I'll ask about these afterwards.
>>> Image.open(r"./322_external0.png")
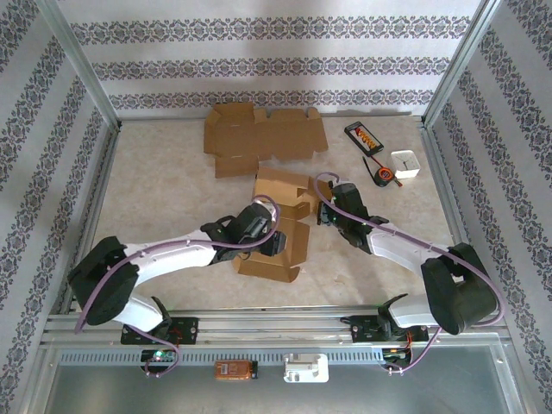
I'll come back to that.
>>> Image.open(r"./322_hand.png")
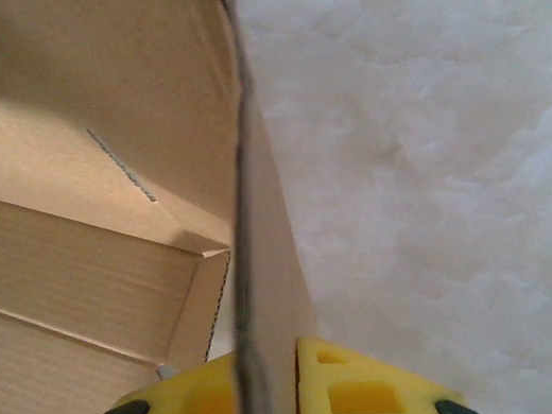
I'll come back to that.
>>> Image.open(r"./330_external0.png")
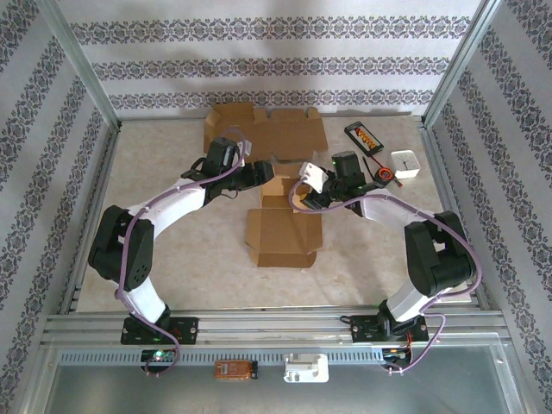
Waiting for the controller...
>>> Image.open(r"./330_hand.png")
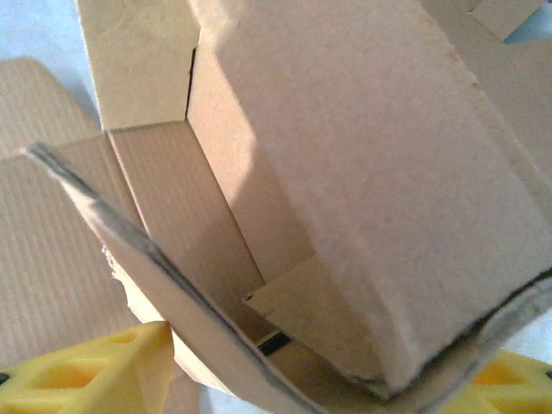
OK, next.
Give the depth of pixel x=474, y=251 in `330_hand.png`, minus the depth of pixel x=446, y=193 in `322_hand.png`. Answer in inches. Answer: -4.2 inches.
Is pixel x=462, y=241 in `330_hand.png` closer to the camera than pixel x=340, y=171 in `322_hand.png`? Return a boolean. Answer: True
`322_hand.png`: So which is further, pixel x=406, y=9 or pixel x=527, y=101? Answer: Pixel x=406, y=9.
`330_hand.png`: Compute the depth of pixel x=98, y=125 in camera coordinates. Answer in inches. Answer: ~8.0 inches.
